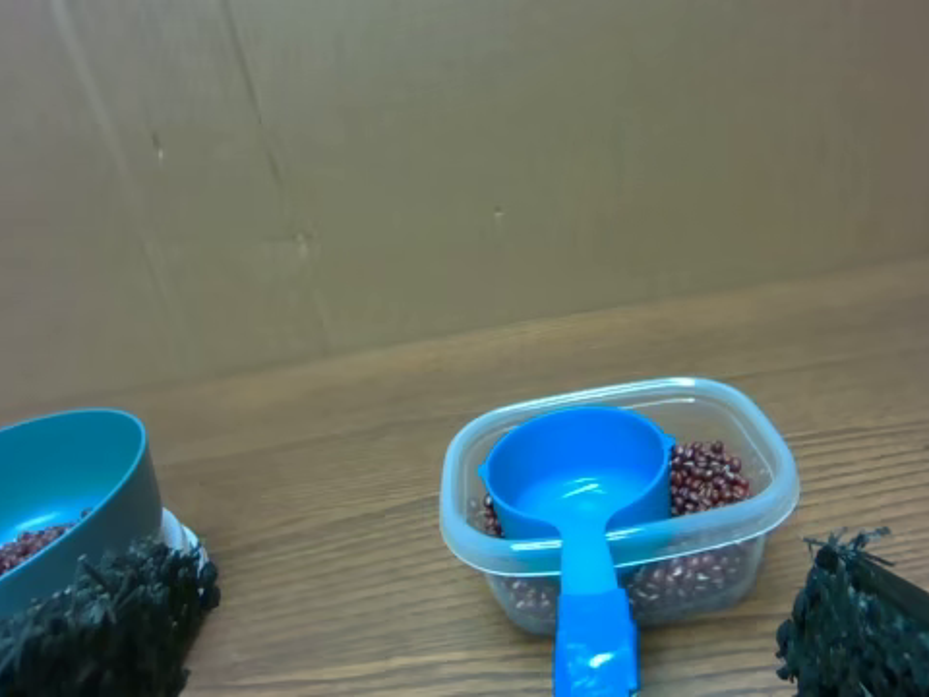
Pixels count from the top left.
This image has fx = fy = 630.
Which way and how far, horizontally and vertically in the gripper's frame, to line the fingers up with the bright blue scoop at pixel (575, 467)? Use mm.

Right 38 millimeters and down 131 millimeters

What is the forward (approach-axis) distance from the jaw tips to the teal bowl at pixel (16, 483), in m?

0.231 meters

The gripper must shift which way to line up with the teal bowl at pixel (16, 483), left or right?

Left

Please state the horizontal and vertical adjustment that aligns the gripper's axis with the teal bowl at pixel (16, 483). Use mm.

Left 294 millimeters and down 159 millimeters

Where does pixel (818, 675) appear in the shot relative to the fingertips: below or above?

Below

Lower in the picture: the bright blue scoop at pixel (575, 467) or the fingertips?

The fingertips

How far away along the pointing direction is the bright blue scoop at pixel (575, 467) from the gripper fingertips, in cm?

21.2 centimeters

